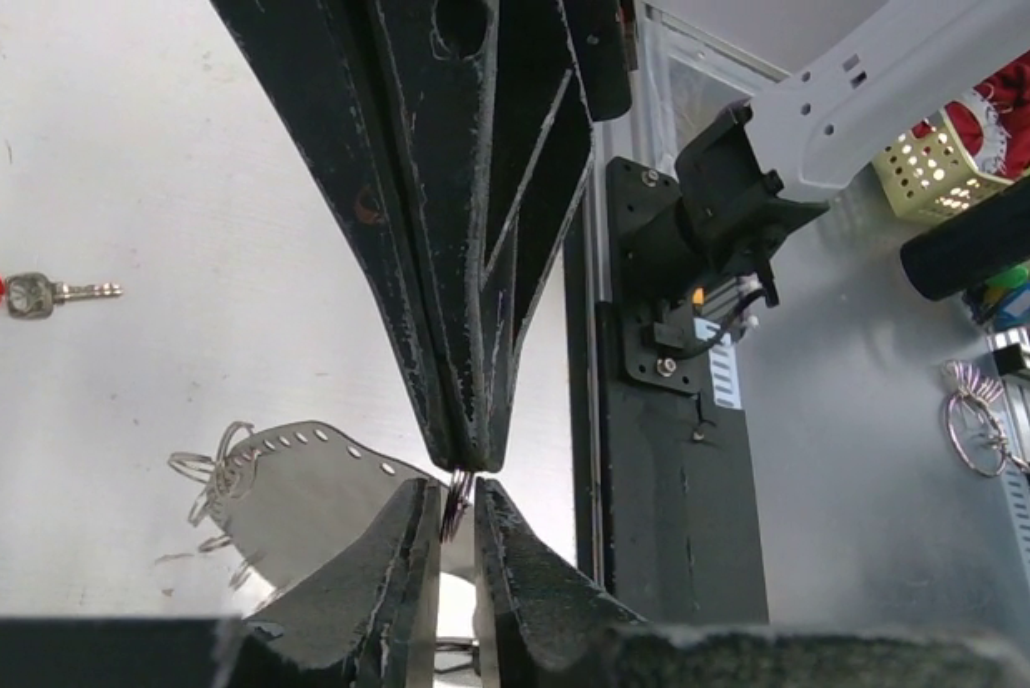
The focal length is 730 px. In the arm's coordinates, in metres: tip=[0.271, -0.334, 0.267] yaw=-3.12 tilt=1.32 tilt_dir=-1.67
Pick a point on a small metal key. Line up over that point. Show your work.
Small metal key: at (35, 295)
Spot straight below the gripper: (247, 626)
Gap right in the picture ≈ -0.125 m
Gap up in the picture ≈ 0.151 m
Picture right, in the arm's axes = (cos(yaw), sin(yaw)) = (cos(-3.12), sin(-3.12)) = (-1.000, -0.022)
Picture up, in the arm's axes = (-sin(yaw), cos(yaw)) = (0.022, -1.000)
Move = gap right · picture right + gap up · picture up = -0.125 · (-1.000, -0.022) + 0.151 · (0.022, -1.000) = (0.128, -0.148) m
Goal = tip + move = (0.271, -0.334) + (0.128, -0.148) = (0.399, -0.482) m
Length of the move = √(0.128² + (-0.148)²) = 0.196 m
Lined up before moving (within 0.02 m)? 0.196 ≥ 0.02, so no
